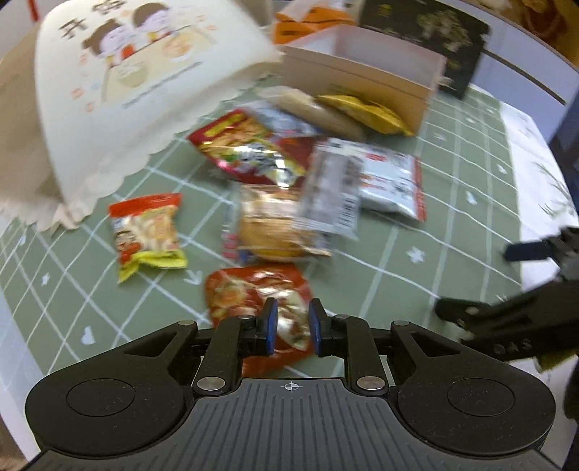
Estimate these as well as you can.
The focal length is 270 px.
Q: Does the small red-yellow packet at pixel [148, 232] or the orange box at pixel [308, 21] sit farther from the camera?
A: The orange box.
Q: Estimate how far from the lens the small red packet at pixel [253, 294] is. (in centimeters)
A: Around 17.8 cm.
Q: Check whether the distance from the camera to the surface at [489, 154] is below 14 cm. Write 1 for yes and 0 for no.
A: 0
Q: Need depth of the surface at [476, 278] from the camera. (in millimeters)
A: Around 197 mm.
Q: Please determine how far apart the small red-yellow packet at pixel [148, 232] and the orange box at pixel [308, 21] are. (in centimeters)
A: Around 45.6 cm.
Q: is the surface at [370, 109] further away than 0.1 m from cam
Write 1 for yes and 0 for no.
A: 1
